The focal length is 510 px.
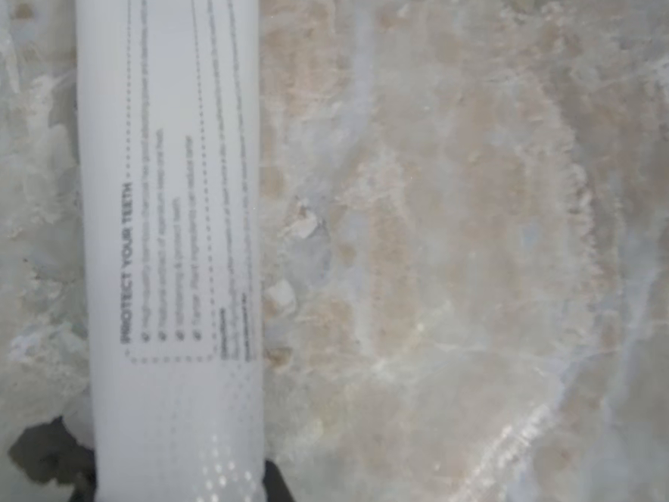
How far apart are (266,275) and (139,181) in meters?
0.036

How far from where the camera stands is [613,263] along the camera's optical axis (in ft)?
0.462

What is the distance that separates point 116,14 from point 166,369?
71mm

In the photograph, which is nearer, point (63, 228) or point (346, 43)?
point (63, 228)

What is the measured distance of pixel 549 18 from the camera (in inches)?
5.72

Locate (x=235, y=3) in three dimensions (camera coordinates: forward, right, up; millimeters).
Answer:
(108, -22, 52)

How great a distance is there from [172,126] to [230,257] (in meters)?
0.028

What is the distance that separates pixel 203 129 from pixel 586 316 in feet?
0.310

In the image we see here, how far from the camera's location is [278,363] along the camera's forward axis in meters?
0.113

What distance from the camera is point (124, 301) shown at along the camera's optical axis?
85 millimetres

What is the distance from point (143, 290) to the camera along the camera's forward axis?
0.284ft

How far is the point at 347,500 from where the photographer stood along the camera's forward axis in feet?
0.377

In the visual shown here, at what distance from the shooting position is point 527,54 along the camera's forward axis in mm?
142

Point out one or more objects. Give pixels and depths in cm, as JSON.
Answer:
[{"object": "toothpaste tube", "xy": [168, 170], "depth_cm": 9.4}]

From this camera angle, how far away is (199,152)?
0.097 meters

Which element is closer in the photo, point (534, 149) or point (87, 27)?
point (87, 27)

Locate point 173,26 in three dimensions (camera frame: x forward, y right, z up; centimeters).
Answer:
(10.2, -3.4, 4.5)

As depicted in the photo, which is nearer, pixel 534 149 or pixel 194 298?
pixel 194 298
